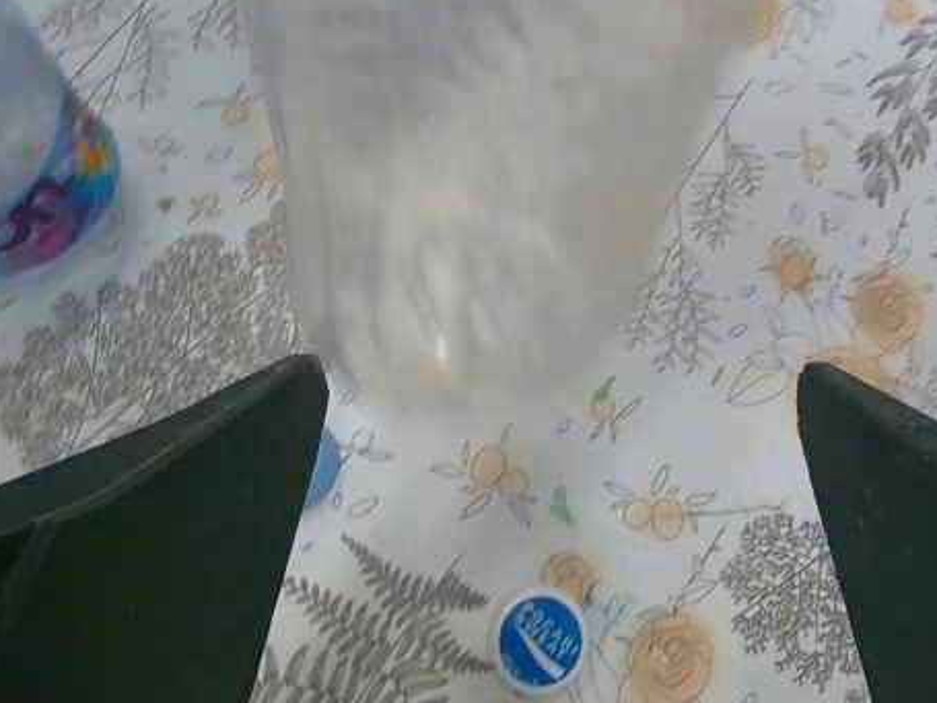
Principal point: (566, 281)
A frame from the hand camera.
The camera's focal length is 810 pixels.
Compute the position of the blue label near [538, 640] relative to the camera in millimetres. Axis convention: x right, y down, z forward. [-8, 104, 234]
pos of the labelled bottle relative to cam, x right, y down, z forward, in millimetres [-141, -31, 206]
